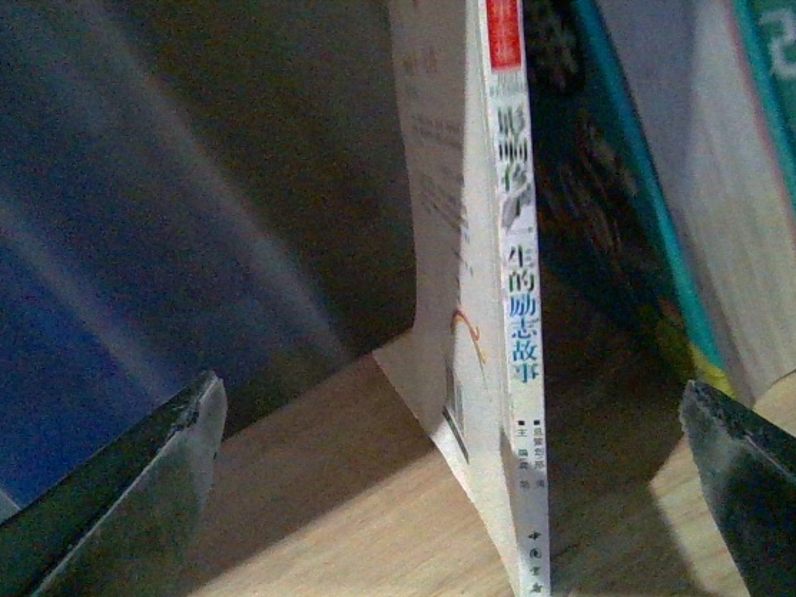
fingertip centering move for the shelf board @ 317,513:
4.8 cm left and 16.0 cm down
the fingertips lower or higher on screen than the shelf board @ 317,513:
Higher
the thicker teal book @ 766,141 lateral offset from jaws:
9.1 cm right
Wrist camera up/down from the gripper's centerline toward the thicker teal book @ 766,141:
Up
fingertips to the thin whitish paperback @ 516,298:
3.1 cm
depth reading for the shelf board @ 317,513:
26.6 cm
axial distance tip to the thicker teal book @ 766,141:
7.4 cm
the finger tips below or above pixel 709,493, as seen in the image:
Above
